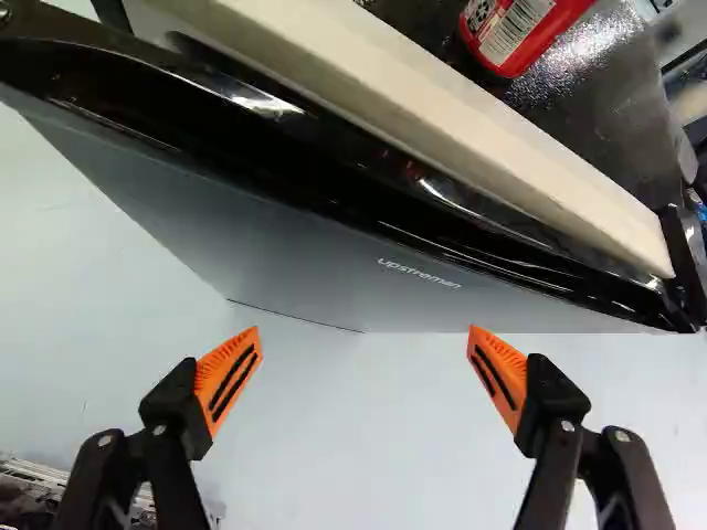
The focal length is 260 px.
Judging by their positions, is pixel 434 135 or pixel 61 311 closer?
pixel 434 135

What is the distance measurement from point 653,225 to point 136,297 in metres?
1.018

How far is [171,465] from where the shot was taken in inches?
3.59

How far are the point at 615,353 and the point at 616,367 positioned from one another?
0.070m

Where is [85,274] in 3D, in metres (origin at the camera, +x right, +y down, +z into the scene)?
(-0.754, -0.004, 0.696)

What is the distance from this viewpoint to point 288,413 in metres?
0.804

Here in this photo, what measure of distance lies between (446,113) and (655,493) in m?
0.185

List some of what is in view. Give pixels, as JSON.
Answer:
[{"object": "red can", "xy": [519, 31]}]

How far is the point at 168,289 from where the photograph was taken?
2.485 feet

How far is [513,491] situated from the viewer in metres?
1.018

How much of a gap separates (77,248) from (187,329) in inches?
14.21

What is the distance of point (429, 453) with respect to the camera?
93.2 centimetres

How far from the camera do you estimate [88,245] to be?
28.01 inches

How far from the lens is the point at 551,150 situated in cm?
17.8

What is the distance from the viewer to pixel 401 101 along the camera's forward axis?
0.457ft

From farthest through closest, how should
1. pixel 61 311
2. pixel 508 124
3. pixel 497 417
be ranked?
pixel 497 417, pixel 61 311, pixel 508 124

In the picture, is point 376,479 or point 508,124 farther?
point 376,479

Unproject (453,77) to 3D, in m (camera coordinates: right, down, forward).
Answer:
(0.054, -0.119, 0.157)
